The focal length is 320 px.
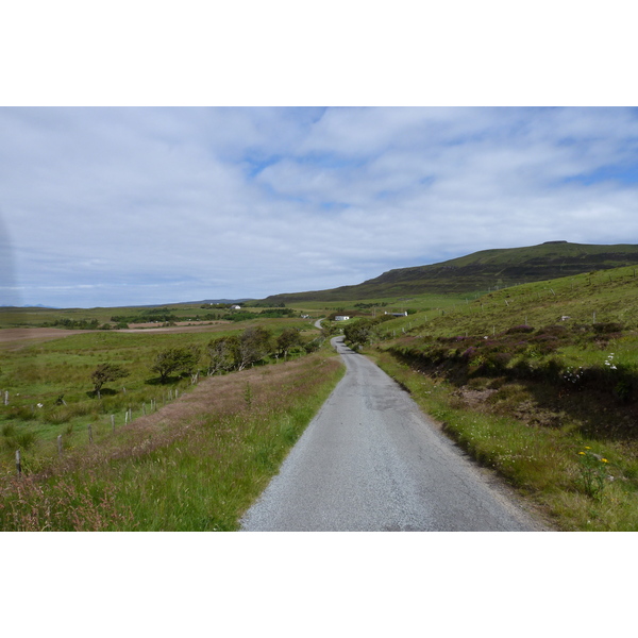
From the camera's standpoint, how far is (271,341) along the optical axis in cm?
7281

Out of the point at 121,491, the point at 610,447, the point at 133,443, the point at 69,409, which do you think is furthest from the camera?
the point at 69,409

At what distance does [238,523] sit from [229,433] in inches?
171

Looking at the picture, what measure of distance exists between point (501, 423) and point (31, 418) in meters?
32.6

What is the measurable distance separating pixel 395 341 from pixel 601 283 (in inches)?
1473

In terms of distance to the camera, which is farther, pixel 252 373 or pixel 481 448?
pixel 252 373

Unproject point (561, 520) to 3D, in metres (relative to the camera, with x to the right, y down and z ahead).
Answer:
(4.09, 3.39, 5.42)

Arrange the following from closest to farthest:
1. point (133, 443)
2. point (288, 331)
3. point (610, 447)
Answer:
point (610, 447) < point (133, 443) < point (288, 331)

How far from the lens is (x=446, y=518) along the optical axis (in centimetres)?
575

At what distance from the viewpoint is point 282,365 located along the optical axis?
46000 mm

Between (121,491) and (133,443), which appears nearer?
(121,491)

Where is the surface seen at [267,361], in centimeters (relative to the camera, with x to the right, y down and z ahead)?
(-1017, 828, 6347)

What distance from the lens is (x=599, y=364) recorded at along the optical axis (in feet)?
36.8

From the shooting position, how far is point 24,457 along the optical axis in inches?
490

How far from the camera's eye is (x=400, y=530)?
5.39m

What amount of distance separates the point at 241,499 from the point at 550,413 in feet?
35.1

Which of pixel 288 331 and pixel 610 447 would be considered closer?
pixel 610 447

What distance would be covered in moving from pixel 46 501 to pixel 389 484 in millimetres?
6313

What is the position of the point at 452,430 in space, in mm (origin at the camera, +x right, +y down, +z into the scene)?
(4888, 4070, 11789)

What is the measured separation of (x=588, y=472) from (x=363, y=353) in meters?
57.8

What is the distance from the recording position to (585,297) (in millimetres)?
46625

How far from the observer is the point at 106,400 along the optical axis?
105 feet

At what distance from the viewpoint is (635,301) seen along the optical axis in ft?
94.0
